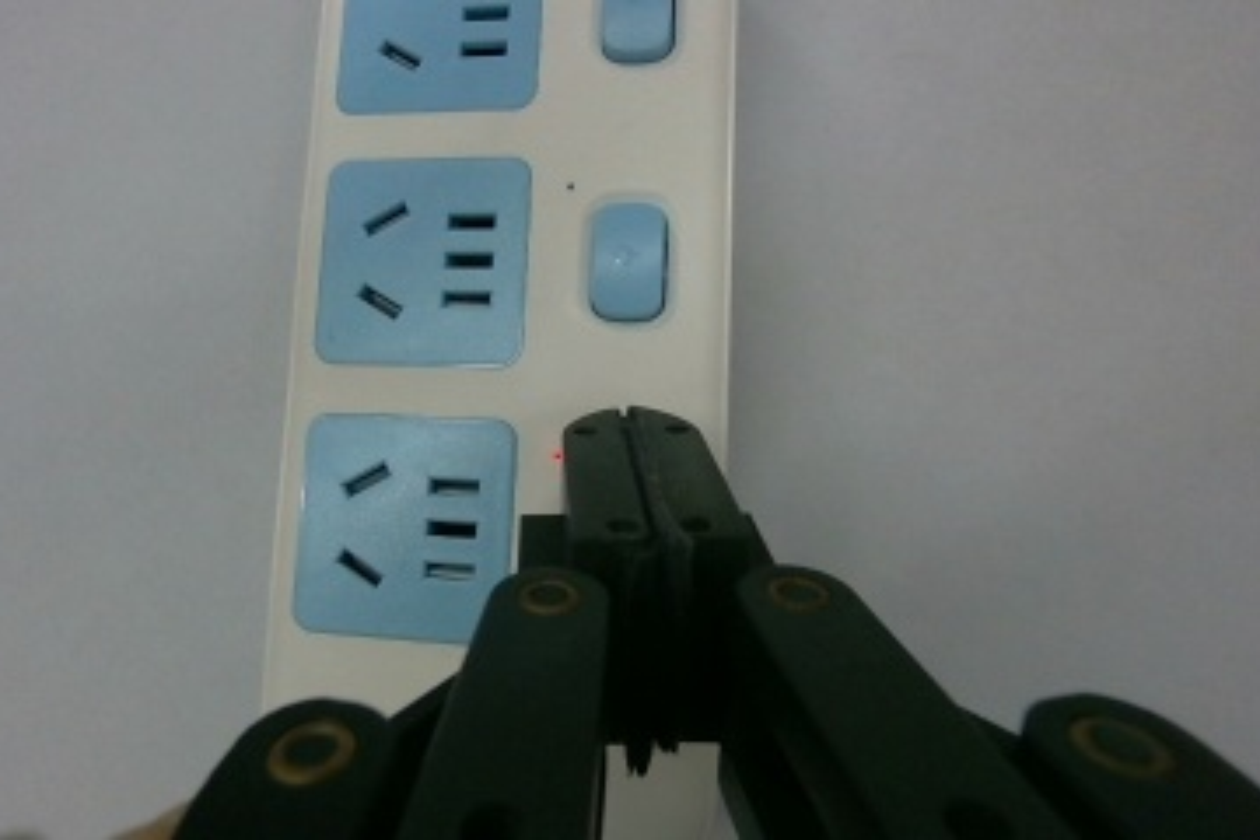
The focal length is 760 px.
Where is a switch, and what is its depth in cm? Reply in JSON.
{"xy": [628, 232], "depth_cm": 11.7}
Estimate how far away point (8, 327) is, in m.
0.167
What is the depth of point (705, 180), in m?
0.117
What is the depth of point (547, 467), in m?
0.116
